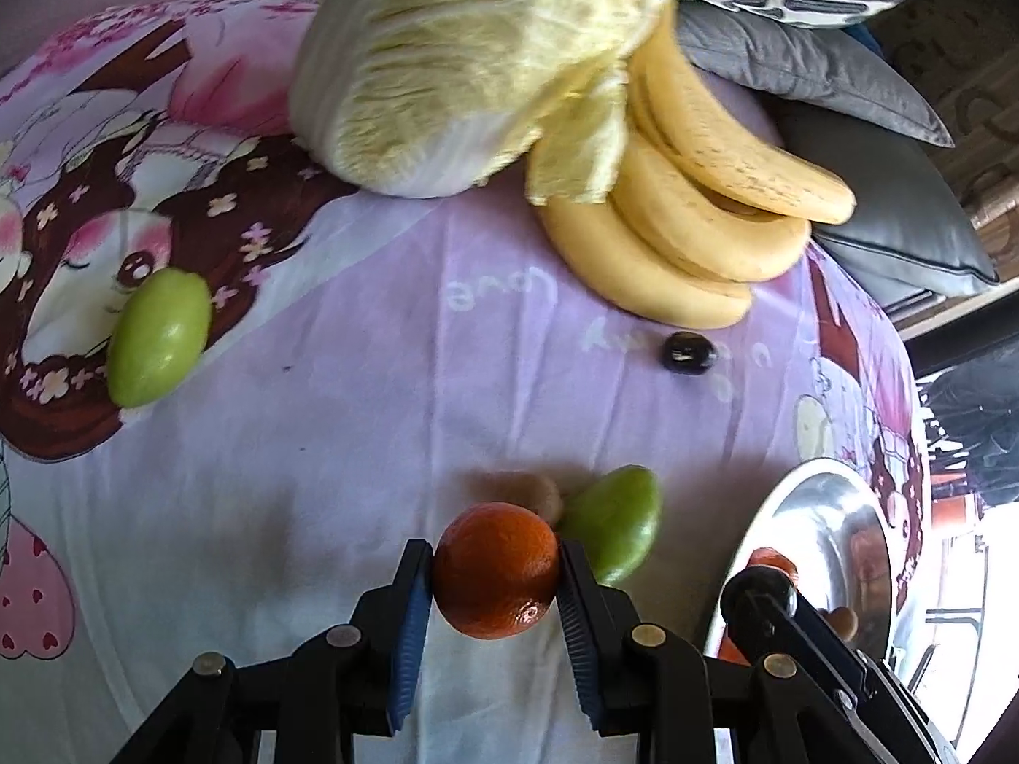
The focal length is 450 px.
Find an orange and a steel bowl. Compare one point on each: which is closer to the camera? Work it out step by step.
Orange: pixel (497, 567), depth ≈ 10.2 cm
Steel bowl: pixel (821, 517), depth ≈ 23.1 cm
Comparison: 10.2 < 23.1
Closer to the camera: orange
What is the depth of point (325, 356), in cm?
15.9
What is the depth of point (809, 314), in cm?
28.2
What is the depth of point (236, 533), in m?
0.136
